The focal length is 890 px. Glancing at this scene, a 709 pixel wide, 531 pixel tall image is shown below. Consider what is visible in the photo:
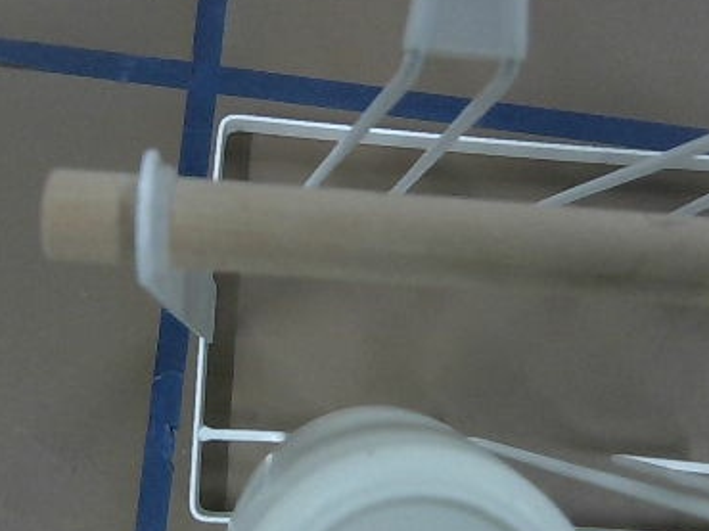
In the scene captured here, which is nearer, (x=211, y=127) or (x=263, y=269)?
(x=263, y=269)

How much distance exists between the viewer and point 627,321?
30.8cm

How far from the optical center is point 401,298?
0.302 metres

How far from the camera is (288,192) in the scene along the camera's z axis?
131 mm

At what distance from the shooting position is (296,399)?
0.294 m

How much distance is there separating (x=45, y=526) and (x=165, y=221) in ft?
0.641

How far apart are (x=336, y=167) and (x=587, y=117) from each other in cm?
9.1

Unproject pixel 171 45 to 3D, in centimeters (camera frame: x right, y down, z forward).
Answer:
(-6.3, -7.6, 30.9)

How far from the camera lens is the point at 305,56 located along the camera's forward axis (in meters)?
0.313

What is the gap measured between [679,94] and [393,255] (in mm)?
230

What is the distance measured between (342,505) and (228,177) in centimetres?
18.3

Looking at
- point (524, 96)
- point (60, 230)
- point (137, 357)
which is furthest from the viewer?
point (524, 96)

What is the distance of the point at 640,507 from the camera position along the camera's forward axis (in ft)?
0.981

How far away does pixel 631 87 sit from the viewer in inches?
12.68

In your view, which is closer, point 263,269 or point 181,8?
point 263,269

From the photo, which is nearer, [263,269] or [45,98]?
[263,269]

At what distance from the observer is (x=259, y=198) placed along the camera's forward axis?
0.424 ft

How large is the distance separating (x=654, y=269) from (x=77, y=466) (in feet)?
0.698

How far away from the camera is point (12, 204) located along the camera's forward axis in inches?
11.63

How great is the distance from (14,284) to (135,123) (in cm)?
6.7

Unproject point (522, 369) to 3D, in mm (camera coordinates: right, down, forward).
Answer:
(57, 35, 302)

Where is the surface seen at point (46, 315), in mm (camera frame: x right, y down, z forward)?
(-101, 16, 291)

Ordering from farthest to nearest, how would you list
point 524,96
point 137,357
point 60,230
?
point 524,96 → point 137,357 → point 60,230
